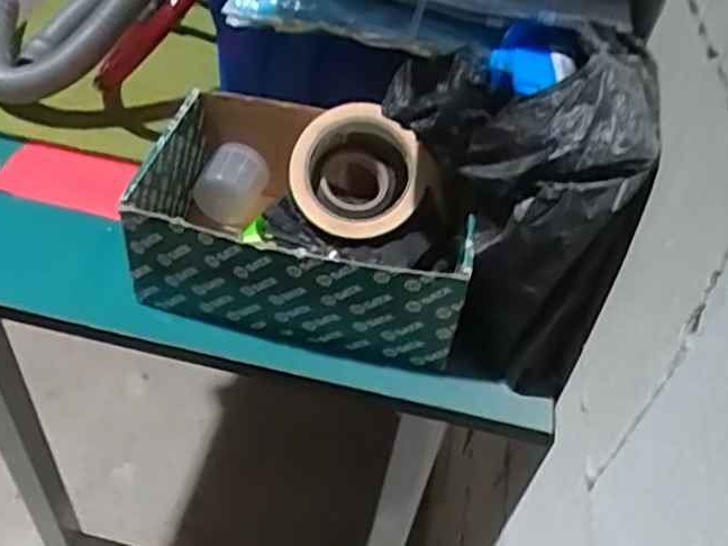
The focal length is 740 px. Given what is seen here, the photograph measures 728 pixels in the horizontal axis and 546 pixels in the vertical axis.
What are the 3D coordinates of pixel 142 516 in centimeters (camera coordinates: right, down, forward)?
(-37.3, 40.9, 123.1)

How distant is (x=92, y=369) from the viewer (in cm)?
140.4

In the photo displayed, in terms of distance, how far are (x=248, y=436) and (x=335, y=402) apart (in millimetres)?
181

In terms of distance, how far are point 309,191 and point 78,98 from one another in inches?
12.58

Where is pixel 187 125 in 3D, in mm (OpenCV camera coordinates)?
(-143, -120, 595)

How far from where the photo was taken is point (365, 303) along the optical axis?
0.51 metres

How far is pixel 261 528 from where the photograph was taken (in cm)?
129.4

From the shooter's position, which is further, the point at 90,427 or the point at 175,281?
the point at 90,427

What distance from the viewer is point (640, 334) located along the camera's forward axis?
16.57 inches

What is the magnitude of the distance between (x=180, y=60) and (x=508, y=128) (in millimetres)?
570

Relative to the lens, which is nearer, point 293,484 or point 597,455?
point 597,455

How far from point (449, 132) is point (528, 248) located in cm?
11.1

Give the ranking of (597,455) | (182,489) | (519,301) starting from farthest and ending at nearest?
(182,489) → (519,301) → (597,455)

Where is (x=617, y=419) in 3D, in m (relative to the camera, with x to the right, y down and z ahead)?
(0.138, 0.080, 0.413)

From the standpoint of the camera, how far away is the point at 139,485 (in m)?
1.29

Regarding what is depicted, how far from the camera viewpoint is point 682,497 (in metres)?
0.31

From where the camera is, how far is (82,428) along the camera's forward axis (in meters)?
1.34

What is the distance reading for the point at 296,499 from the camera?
1319 mm

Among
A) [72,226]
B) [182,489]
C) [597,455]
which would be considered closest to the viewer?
[597,455]

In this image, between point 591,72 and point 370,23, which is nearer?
point 591,72

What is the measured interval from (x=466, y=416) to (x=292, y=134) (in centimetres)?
27.1

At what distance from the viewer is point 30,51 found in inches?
28.93

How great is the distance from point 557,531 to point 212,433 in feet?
3.27
